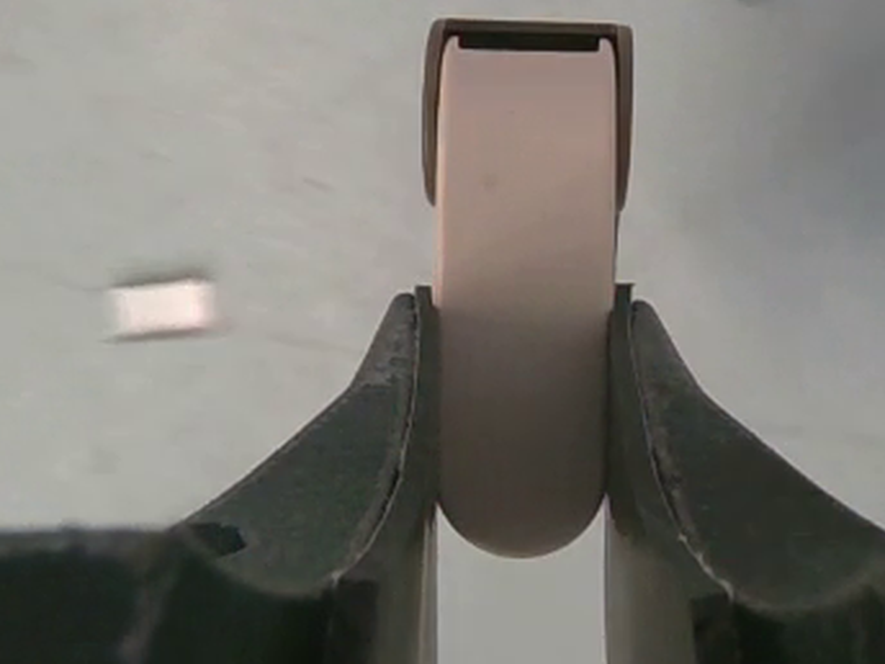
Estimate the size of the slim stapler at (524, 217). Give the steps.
True span ≈ 6.7 cm
Edges: (514, 557), (531, 22)
Span in pixels = √((531 − 514)² + (557 − 22)²) = 535 px
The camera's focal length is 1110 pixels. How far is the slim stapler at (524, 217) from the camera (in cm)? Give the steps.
Depth = focal length × true span ÷ span in pixels = 1110 × 6.7 ÷ 535 = 13.9 cm
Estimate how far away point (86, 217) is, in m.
0.261
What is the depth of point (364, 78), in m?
0.236
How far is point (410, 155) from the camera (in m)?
0.235
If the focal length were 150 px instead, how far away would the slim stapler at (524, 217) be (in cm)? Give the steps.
Depth = focal length × true span ÷ span in pixels = 150 × 6.7 ÷ 535 = 1.9 cm
